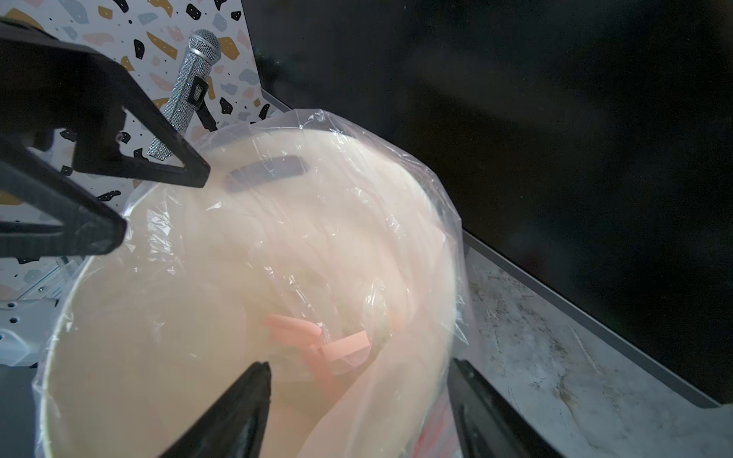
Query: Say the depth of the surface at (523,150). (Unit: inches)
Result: ~7.9 inches
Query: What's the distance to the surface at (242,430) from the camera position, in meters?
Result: ~0.076 meters
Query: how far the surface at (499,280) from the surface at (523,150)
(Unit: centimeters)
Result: ~31.2 centimeters
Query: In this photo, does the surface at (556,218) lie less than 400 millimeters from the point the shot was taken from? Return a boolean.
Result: true
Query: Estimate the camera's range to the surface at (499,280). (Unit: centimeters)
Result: ~45.2 centimeters
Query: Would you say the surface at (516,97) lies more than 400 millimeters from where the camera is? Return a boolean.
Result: false
